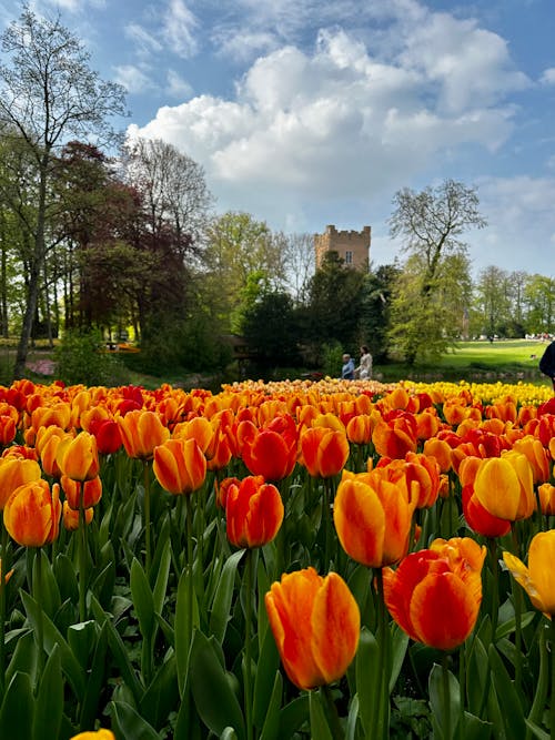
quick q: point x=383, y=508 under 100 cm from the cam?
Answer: yes
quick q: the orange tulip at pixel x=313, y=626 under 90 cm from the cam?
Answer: yes
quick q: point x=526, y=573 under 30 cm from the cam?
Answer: no
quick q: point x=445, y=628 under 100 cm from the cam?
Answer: yes
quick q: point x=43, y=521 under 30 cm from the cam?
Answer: no
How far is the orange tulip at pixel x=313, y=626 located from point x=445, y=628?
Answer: 3.3 in
